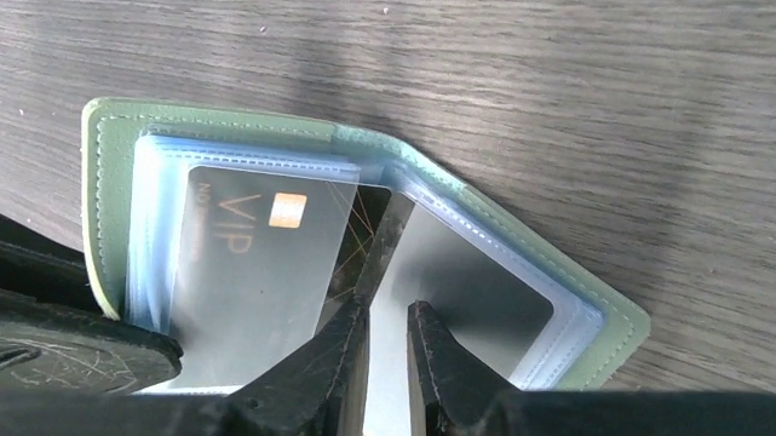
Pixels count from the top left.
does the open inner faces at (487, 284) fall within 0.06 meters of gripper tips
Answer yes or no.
yes

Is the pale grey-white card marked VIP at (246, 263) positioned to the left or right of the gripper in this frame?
I'm going with left.

